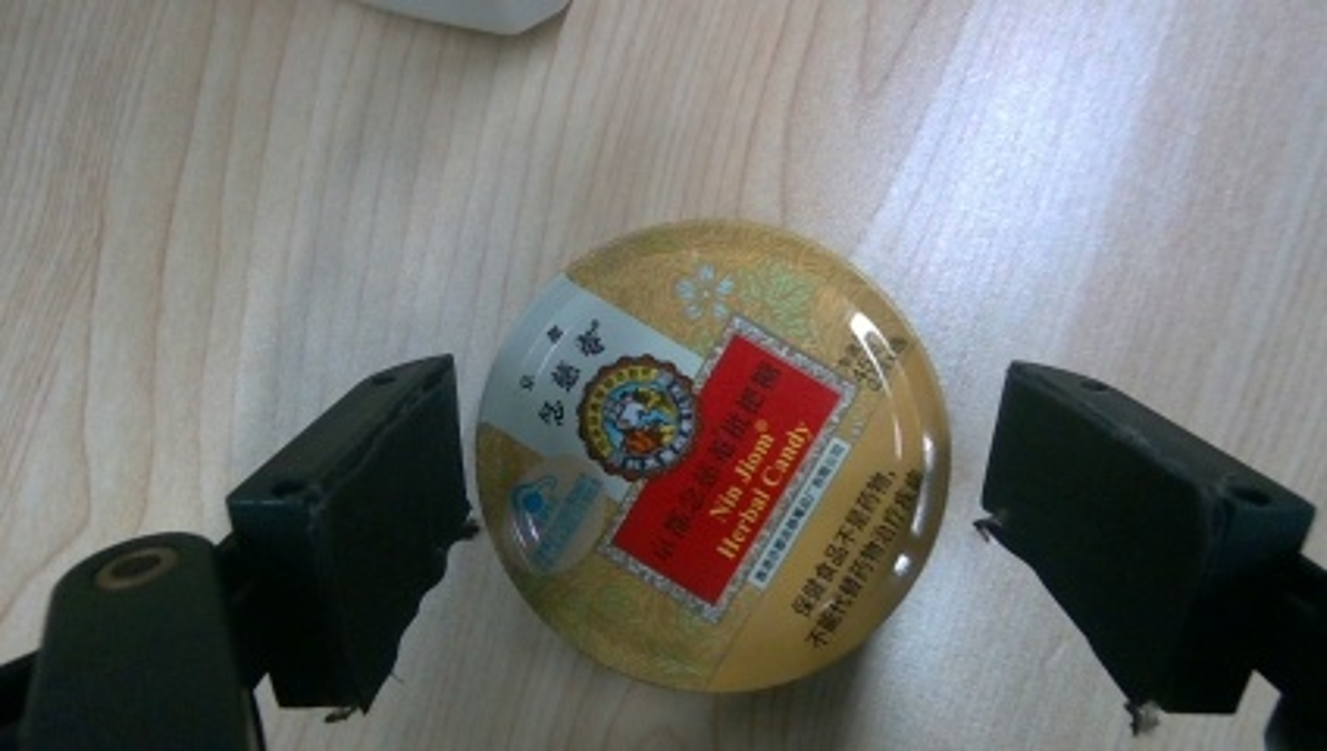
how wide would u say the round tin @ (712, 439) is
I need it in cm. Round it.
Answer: approx. 6 centimetres
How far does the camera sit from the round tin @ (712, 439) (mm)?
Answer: approx. 84 millimetres
